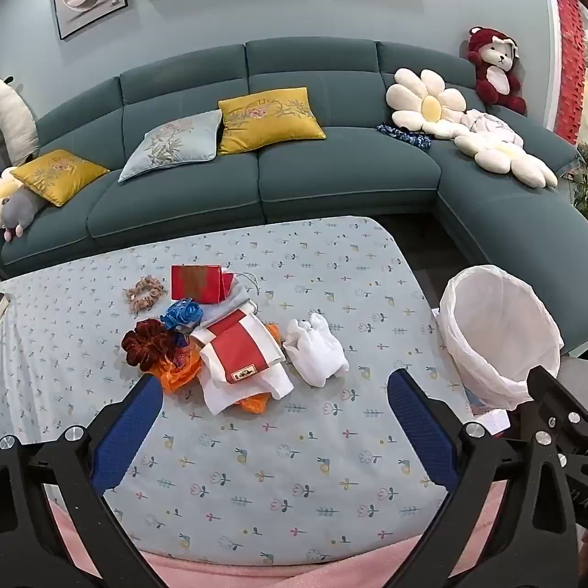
[request] Which appears later when sweeping across the photo from right to left, the blue bow or the crumpled white wad?
[reply] The blue bow.
[request] Imagine showing someone this image flipped left-to-right; which object would they see farther right, the dark red scrunchie at (144, 343) or the crumpled white wad?
[reply] The dark red scrunchie.
[request] On a centred gripper, which side is a bumper pad against the pink scrunchie at (144, 291) least needed, left or right?
[reply] Right.
